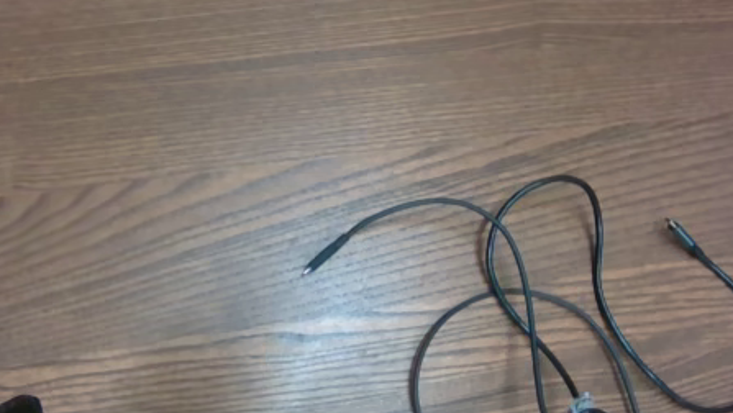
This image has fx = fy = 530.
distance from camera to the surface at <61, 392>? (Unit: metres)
0.330 metres
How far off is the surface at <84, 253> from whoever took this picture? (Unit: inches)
14.2 inches
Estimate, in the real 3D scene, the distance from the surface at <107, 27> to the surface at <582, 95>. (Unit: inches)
15.6 inches
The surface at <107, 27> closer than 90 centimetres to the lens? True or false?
true
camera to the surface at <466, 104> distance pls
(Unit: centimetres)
45.4 centimetres
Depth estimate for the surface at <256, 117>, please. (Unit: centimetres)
41.6 centimetres
